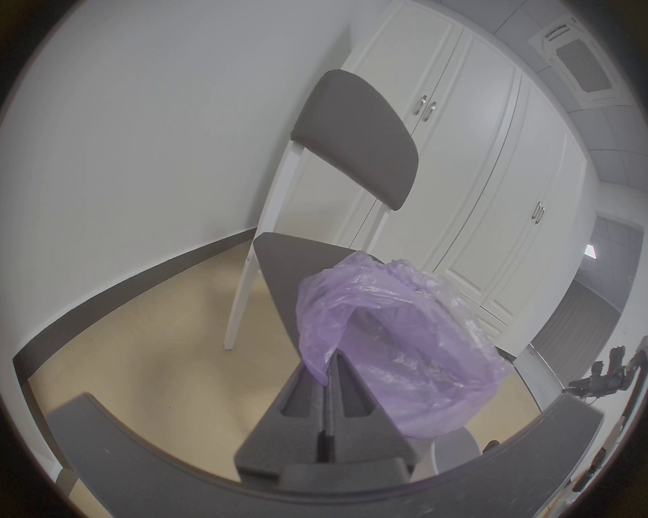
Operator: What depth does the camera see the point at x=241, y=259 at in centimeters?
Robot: 95.6 centimeters.
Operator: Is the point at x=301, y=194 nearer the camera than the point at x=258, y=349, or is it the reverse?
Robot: The point at x=258, y=349.
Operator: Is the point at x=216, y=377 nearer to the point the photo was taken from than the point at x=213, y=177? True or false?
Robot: True.
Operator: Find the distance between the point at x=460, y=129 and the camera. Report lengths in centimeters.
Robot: 50.4 centimeters.
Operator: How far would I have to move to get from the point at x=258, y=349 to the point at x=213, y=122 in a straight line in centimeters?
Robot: 81.3 centimeters.
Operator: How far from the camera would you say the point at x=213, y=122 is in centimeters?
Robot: 44.6 centimeters.
